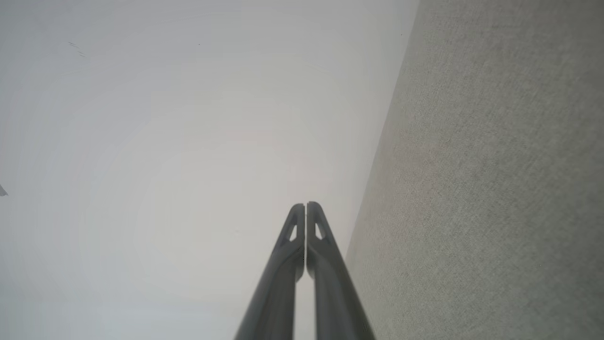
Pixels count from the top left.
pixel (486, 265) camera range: 16.0 centimeters
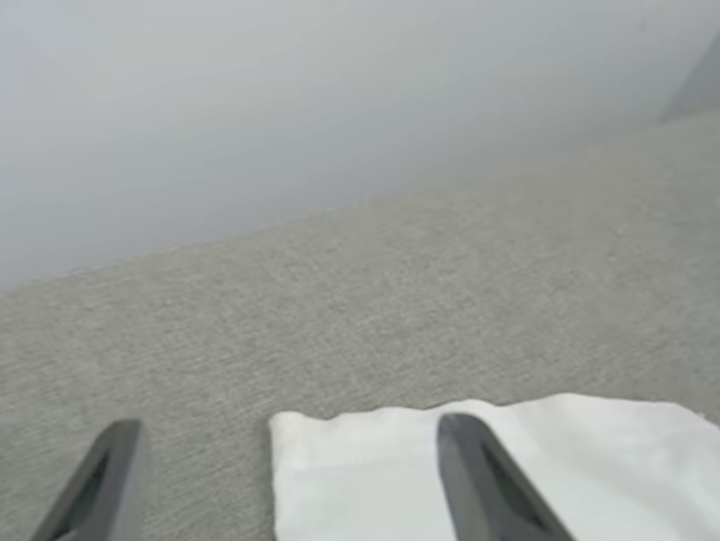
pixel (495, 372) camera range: 30.2 centimeters
